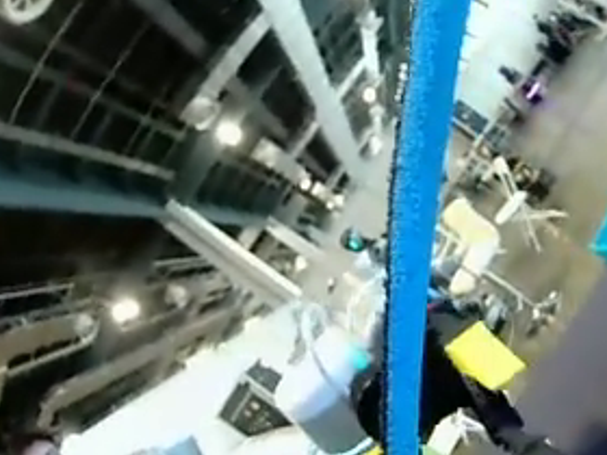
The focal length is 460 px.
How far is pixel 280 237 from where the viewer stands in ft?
24.832

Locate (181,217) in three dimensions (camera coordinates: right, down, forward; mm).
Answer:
(-1899, -179, 6895)

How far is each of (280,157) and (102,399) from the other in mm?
5187

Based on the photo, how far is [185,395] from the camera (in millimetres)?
5112

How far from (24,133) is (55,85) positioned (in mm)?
607

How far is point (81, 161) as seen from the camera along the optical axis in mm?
5521

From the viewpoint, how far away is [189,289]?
7630mm

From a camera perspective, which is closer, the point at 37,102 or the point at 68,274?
the point at 37,102

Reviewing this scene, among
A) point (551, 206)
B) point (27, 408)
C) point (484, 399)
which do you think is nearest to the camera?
point (484, 399)

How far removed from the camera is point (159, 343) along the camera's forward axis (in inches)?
302.70

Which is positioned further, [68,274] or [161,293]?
[161,293]

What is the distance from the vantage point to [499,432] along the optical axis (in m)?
0.291

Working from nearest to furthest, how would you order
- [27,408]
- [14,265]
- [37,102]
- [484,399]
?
1. [484,399]
2. [37,102]
3. [14,265]
4. [27,408]

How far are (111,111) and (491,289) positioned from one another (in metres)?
4.947

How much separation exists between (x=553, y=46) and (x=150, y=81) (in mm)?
5907

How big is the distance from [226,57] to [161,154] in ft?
5.645

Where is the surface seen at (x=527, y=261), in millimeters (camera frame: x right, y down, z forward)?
(1996, 276, 3732)

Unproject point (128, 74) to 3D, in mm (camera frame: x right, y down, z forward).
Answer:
(-2300, -1961, 5352)

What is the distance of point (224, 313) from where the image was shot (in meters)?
7.651

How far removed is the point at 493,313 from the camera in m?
3.349

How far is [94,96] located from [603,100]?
5.973m

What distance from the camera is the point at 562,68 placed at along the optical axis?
6.140m

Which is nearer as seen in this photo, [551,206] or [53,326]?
[551,206]
